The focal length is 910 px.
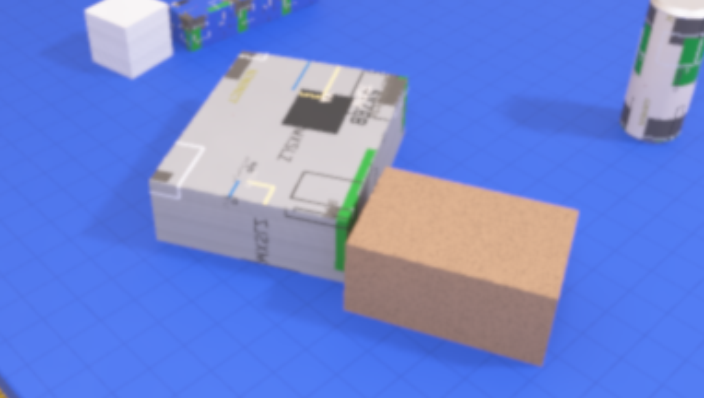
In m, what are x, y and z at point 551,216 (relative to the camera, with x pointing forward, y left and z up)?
(0.665, -0.141, -0.012)

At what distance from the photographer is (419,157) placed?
0.826m

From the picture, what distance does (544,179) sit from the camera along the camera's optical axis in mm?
807

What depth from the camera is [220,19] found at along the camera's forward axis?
0.960 metres

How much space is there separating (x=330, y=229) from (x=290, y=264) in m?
0.055

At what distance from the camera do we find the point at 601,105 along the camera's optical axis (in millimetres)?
897

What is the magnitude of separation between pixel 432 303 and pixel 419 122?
10.51 inches

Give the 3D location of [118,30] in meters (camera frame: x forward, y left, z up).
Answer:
(0.885, 0.233, 0.168)

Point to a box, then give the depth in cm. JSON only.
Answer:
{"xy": [281, 163], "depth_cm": 71.0}

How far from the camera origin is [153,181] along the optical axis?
0.689 m

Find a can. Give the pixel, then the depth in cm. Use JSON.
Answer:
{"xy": [668, 63], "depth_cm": 79.6}

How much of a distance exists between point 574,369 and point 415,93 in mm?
353

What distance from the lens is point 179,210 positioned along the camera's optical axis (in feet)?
2.301

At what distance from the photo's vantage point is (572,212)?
66.9cm

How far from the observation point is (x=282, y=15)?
1.022 m

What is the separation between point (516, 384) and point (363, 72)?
0.314m
